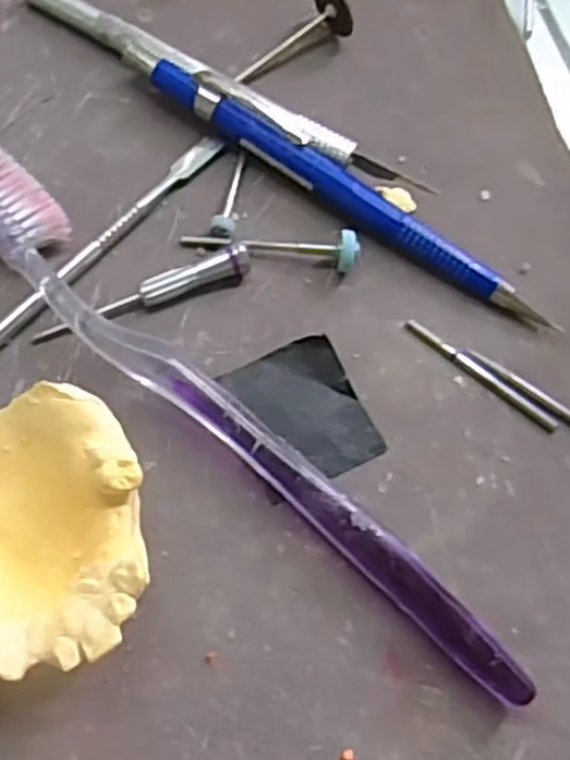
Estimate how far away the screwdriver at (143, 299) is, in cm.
20.7
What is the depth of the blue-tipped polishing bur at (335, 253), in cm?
21.3
